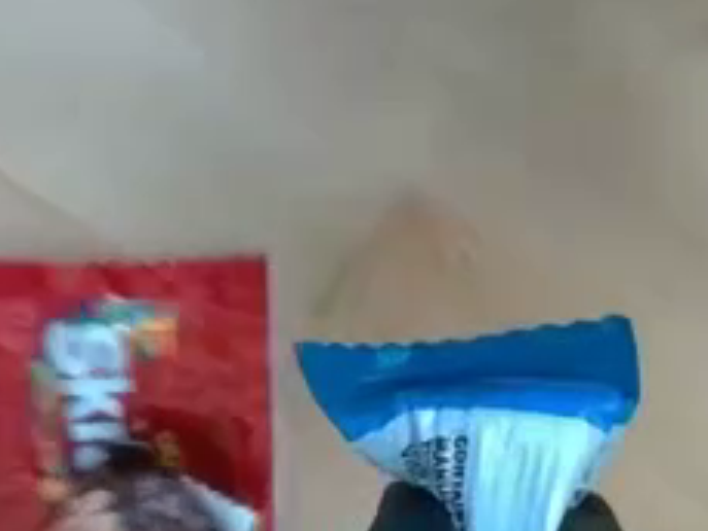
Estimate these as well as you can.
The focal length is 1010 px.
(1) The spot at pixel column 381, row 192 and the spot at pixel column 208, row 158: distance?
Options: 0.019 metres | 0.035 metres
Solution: 0.035 metres
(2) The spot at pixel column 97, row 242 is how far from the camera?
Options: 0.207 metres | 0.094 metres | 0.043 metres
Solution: 0.207 metres
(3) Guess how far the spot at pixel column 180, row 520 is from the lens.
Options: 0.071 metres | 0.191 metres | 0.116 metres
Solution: 0.191 metres
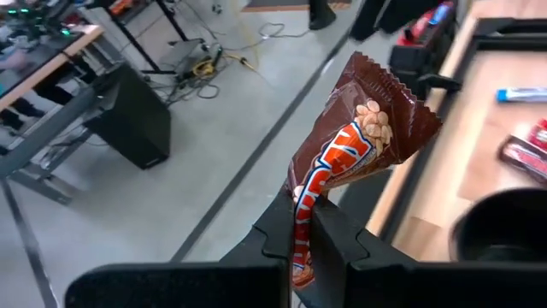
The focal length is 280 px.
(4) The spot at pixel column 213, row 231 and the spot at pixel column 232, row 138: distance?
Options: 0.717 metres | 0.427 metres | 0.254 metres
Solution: 0.717 metres
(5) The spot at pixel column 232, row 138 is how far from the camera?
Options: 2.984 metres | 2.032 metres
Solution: 2.032 metres
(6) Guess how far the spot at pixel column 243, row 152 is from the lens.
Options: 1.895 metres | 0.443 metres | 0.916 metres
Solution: 1.895 metres
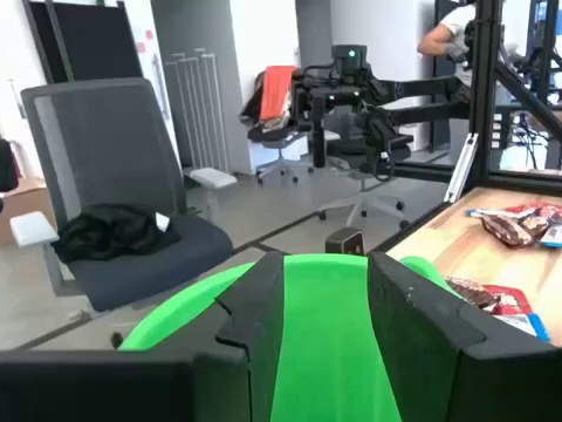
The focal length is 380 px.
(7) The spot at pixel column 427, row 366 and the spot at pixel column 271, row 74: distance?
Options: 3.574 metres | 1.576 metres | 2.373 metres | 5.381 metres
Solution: 3.574 metres
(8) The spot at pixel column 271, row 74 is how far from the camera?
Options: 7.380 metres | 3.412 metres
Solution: 3.412 metres
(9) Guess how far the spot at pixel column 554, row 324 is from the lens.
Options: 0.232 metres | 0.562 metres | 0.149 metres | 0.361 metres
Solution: 0.361 metres
